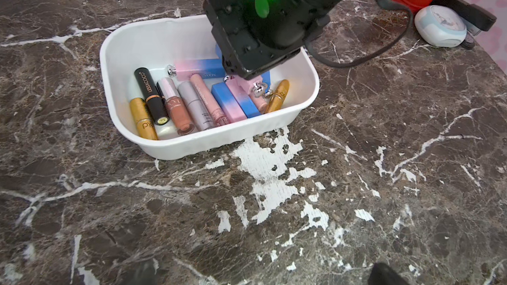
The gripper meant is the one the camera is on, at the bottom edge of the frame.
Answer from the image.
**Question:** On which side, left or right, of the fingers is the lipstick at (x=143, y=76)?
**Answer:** Left.

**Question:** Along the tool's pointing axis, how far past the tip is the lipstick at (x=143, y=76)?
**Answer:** 24 cm.

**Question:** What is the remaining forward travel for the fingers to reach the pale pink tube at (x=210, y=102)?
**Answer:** 24 cm.

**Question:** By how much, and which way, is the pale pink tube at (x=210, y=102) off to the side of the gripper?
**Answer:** 7 cm left.

